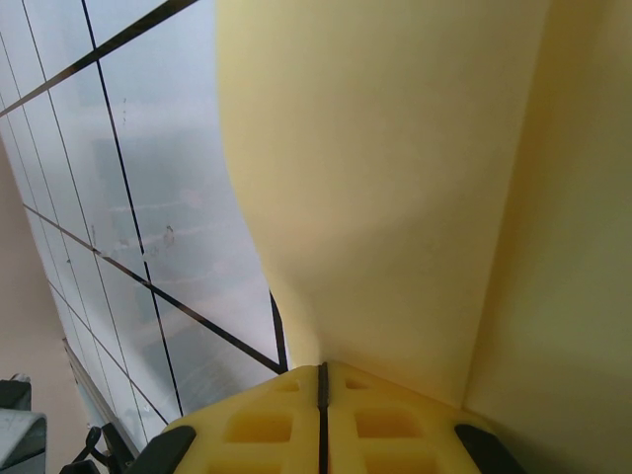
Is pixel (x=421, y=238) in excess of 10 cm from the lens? no
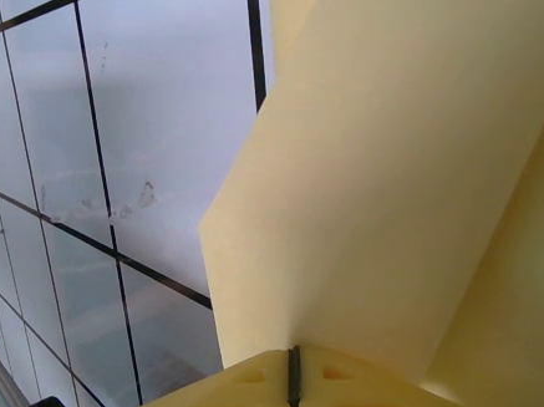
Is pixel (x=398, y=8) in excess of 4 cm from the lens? yes
